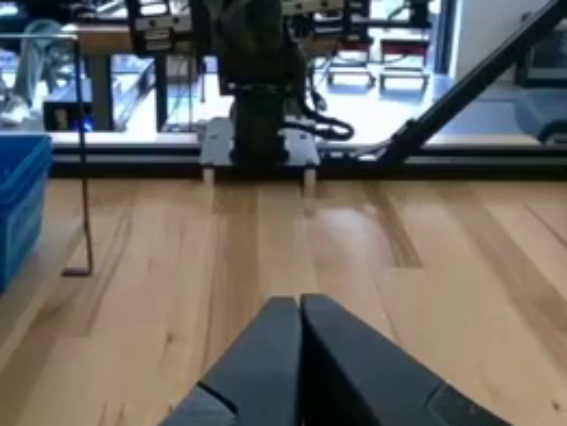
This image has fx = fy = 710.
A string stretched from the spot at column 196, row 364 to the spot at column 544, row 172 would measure 53.2 cm.
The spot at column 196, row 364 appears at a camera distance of 43.2 cm.
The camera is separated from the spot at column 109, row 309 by 49.1 cm.
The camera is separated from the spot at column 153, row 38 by 59.1 cm.
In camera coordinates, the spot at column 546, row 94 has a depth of 315.5 cm.
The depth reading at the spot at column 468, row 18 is 432.6 cm.
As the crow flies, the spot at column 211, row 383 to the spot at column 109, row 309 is 43.5 cm.
